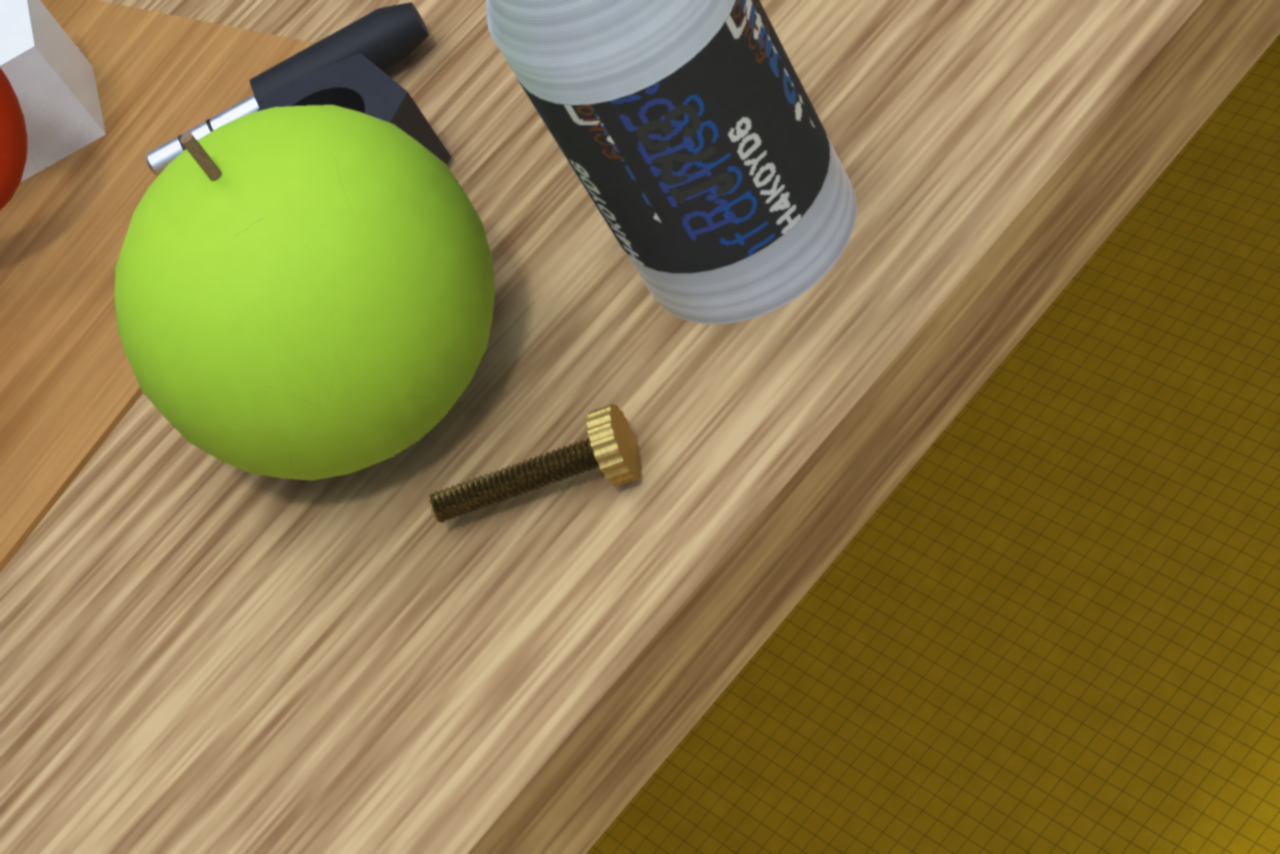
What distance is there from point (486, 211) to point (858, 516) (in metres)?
0.113

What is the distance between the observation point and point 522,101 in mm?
521

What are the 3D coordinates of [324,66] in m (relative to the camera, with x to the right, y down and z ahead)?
(-0.071, -0.081, 0.537)

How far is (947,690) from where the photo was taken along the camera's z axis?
129.5cm

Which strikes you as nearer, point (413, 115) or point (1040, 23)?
point (1040, 23)

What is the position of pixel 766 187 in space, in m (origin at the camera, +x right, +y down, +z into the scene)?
(0.023, -0.043, 0.431)

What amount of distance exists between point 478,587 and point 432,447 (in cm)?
3.9

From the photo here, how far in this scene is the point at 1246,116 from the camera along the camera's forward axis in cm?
146.3

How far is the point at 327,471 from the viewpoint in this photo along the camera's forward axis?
44.7cm

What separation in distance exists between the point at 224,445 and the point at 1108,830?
2.780 ft

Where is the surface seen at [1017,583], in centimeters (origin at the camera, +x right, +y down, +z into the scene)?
(20.7, 8.6, 131.9)

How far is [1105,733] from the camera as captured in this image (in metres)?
1.239

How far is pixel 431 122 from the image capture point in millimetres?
530

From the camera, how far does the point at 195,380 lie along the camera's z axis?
0.430 meters

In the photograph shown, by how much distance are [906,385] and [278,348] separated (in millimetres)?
113

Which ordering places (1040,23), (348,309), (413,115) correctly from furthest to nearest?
(413,115) > (1040,23) > (348,309)

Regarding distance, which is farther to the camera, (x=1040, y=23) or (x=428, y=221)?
(x=1040, y=23)

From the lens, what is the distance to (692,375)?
1.471 ft

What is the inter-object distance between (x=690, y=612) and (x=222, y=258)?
103 millimetres

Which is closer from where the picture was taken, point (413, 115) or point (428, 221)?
point (428, 221)

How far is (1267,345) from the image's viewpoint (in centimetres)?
134.9

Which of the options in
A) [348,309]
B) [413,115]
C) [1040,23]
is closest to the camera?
[348,309]

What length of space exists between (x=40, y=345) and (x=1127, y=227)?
1.011m
